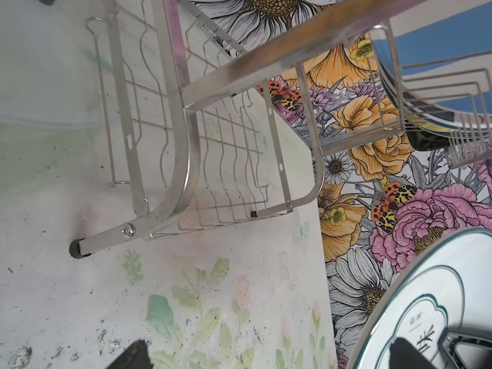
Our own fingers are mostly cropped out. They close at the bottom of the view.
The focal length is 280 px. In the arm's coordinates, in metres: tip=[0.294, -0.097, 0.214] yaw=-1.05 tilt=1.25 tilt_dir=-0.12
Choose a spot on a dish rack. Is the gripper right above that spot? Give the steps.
Dish rack: pixel (198, 107)
Spot straight below the gripper: (4, 341)
Error right in the picture ≈ 0.007 m
Error up in the picture ≈ 0.131 m
Picture right, in the arm's axes = (cos(yaw), sin(yaw)) = (cos(-1.05), sin(-1.05)) = (0.498, -0.867)
Picture up, in the arm's axes = (-sin(yaw), cos(yaw)) = (0.867, 0.498)
Move = error right × picture right + error up × picture up = 0.007 × (0.498, -0.867) + 0.131 × (0.867, 0.498) = (0.117, 0.059) m
New position = tip + move = (0.294, -0.097) + (0.117, 0.059) = (0.411, -0.038) m
Distance to move = √(0.117² + 0.059²) = 0.131 m
Lined up (within 0.02 m)? 0.131 ≥ 0.02, so no
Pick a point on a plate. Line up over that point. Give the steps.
Plate: pixel (451, 289)
Spot straight below the gripper: (4, 341)
Error right in the picture ≈ 0.166 m
Error up in the picture ≈ 0.032 m
Picture right, in the arm's axes = (cos(yaw), sin(yaw)) = (cos(-1.05), sin(-1.05)) = (0.498, -0.867)
Picture up, in the arm's axes = (-sin(yaw), cos(yaw)) = (0.867, 0.498)
Move = error right × picture right + error up × picture up = 0.166 × (0.498, -0.867) + 0.032 × (0.867, 0.498) = (0.110, -0.128) m
New position = tip + move = (0.294, -0.097) + (0.110, -0.128) = (0.404, -0.225) m
Distance to move = √(0.110² + (-0.128)²) = 0.169 m
Lined up to begin with (within 0.02 m)? 0.169 ≥ 0.02, so no
